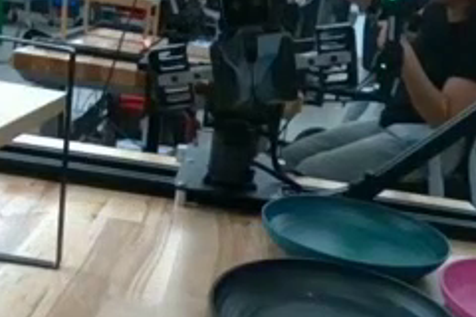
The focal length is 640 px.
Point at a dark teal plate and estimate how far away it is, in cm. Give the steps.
Location: (350, 232)
Edge pixels: (262, 213), (450, 255)
Span in the image = sqrt((450 - 262)^2 + (255 - 213)^2) = 193 px
Real span ≈ 20.0 cm
Depth = focal length * real span / span in the image = 640 * 20.0 / 193 = 66.3 cm
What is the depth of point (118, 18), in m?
2.168
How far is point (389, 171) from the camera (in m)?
0.771
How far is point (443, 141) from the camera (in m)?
0.757
